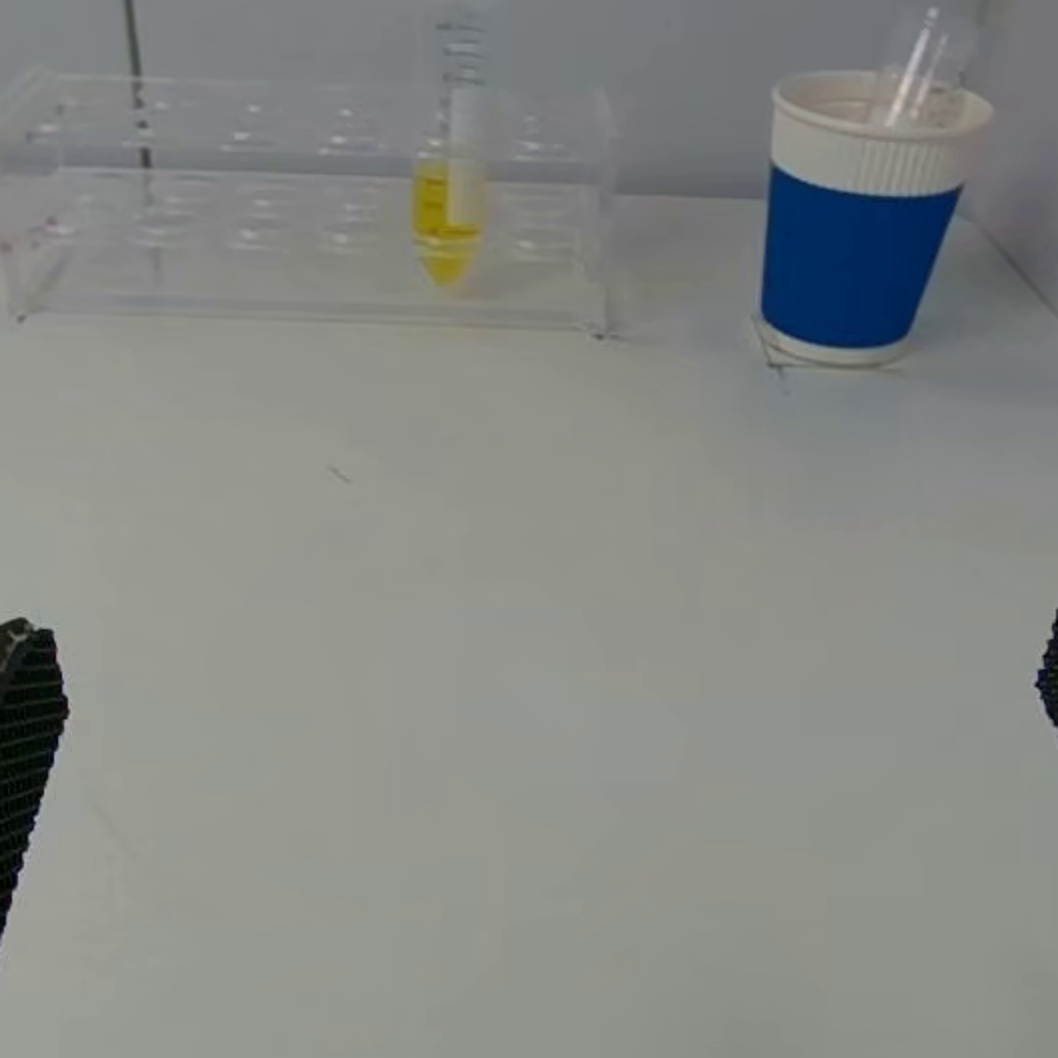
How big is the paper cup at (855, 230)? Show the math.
Physical size ≈ 8.7 cm
Opposite edges: (827, 363), (878, 126)
Size in pixels = √((878 − 827)² + (363 − 126)²) = 242 px
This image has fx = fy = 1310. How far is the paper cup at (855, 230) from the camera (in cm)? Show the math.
Distance from the camera = focal length × physical size ÷ size in pixels = 1310 × 8.7 ÷ 242 = 47.1 cm
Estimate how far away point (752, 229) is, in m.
0.619
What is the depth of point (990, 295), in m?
0.567
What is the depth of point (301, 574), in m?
0.381
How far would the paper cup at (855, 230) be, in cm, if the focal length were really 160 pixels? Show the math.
Distance from the camera = focal length × physical size ÷ size in pixels = 160 × 8.7 ÷ 242 = 5.8 cm
